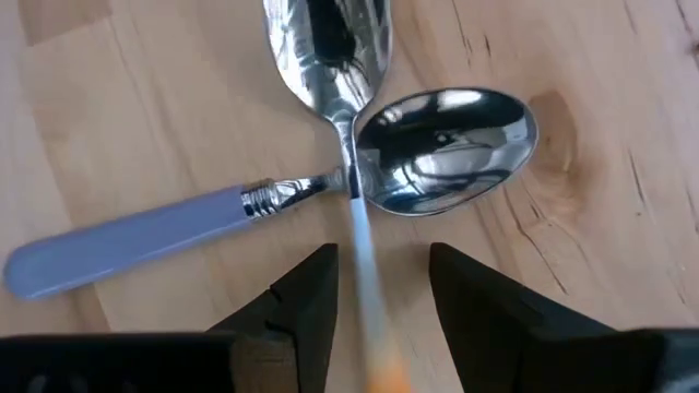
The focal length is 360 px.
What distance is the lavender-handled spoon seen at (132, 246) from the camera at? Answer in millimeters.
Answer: 109 millimeters
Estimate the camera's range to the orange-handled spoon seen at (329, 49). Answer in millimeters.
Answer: 102 millimeters
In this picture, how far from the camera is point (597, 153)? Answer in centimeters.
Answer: 10.4 centimeters
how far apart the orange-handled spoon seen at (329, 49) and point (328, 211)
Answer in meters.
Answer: 0.047 meters
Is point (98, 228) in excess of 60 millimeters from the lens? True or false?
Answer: true
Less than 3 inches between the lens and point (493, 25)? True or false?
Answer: false
